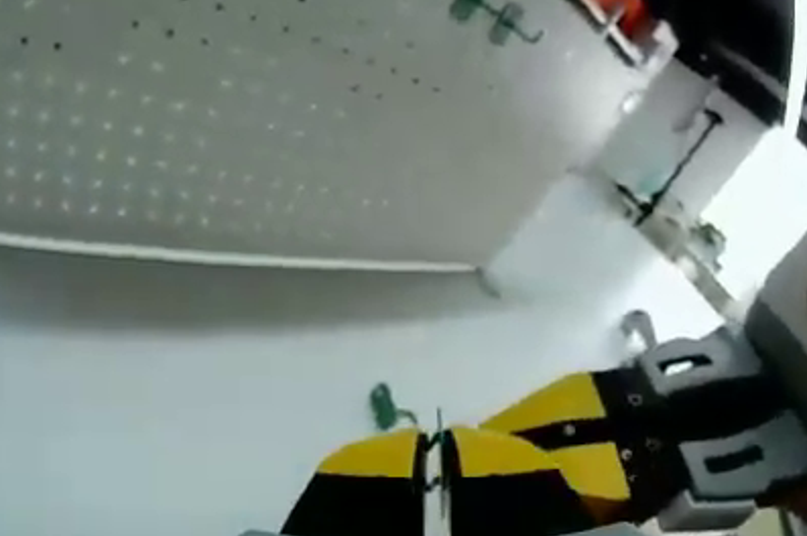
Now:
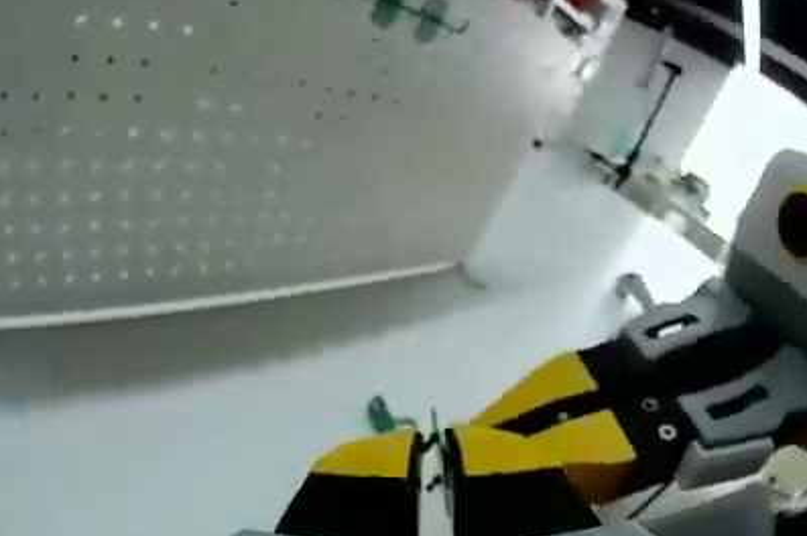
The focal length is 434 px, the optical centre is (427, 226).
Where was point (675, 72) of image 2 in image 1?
[715, 121]
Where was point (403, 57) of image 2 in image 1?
[468, 55]
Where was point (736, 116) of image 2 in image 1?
[765, 176]
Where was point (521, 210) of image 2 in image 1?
[543, 228]
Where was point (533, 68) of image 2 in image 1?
[585, 90]
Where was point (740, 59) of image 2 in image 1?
[780, 121]
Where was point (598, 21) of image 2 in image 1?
[647, 56]
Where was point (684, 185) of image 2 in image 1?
[701, 235]
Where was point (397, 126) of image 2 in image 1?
[448, 121]
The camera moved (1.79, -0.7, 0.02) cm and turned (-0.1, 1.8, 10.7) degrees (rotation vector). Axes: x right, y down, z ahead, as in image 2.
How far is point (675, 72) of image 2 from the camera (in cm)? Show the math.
In image 1: (715, 121)
Lens distortion: too large to triangulate
Depth ≈ 188.8 cm
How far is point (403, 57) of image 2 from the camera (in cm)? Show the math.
In image 1: (468, 55)
Lens distortion: too large to triangulate
Depth ≈ 37.0 cm
